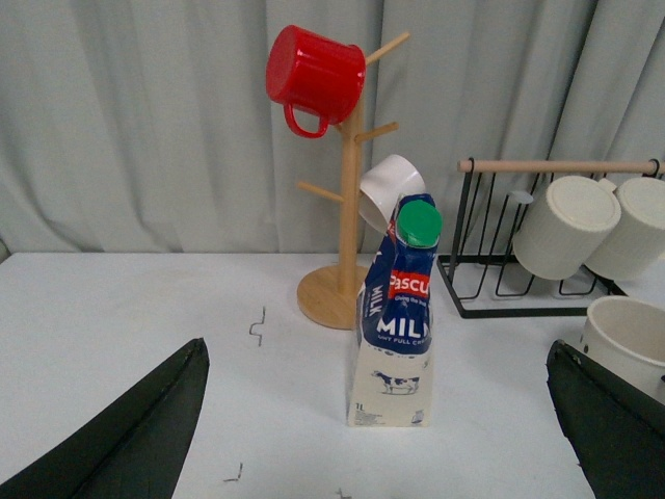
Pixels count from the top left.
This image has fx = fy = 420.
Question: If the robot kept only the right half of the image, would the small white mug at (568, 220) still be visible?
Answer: Yes

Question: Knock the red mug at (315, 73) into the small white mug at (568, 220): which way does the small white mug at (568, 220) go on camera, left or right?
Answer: Right

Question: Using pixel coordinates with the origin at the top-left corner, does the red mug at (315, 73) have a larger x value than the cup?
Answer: No

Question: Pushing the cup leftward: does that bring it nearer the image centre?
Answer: Yes

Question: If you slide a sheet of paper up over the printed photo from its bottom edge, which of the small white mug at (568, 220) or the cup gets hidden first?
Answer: The cup

